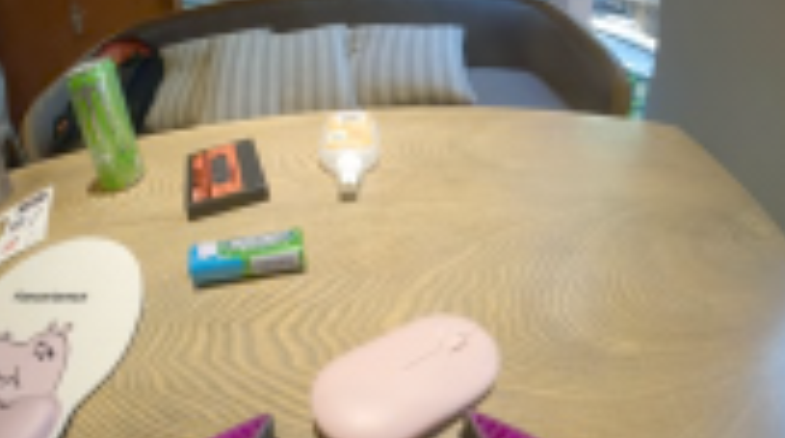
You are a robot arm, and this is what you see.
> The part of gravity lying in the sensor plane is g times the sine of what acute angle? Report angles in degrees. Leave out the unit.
54
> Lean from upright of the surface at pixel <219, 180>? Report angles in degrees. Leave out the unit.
89
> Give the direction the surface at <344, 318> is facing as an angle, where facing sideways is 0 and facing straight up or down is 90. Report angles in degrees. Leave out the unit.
90
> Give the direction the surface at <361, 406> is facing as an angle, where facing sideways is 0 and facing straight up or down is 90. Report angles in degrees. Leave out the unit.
85
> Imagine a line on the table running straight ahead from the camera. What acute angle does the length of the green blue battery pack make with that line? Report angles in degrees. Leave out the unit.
79
